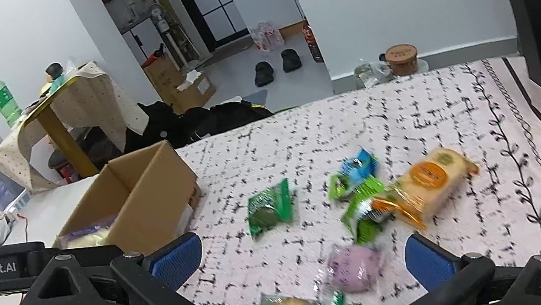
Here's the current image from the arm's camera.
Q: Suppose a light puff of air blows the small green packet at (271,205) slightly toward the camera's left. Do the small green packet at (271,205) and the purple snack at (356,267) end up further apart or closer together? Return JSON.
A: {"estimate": "further apart"}
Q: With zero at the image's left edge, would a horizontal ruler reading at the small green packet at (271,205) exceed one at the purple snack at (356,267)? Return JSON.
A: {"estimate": "no"}
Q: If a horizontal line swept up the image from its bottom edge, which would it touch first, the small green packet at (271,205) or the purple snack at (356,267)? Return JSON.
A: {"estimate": "the purple snack"}
